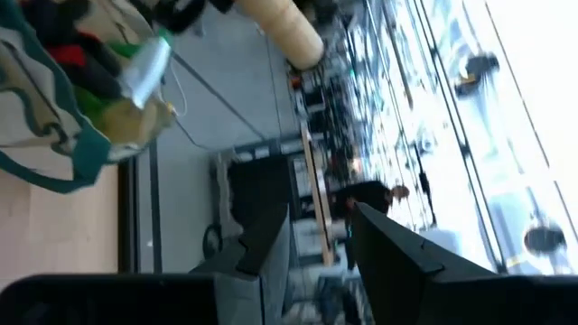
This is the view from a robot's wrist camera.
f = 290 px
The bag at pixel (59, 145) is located 0.24 meters from the end effector's fingertips.
